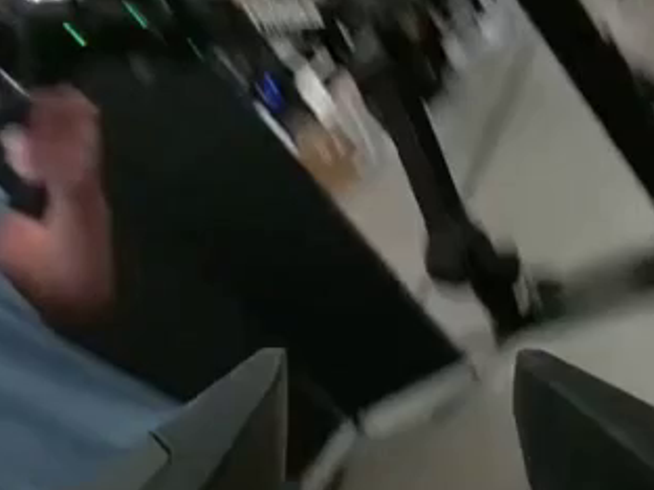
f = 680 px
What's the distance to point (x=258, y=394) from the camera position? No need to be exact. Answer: 85 mm
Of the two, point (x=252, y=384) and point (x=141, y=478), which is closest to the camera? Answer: point (x=141, y=478)
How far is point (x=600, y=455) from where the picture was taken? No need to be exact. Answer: 76 mm
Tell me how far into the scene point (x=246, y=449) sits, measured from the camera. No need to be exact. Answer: 75 mm
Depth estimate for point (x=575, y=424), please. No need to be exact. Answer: 82 mm
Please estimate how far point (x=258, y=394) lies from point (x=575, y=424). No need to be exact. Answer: 39 mm
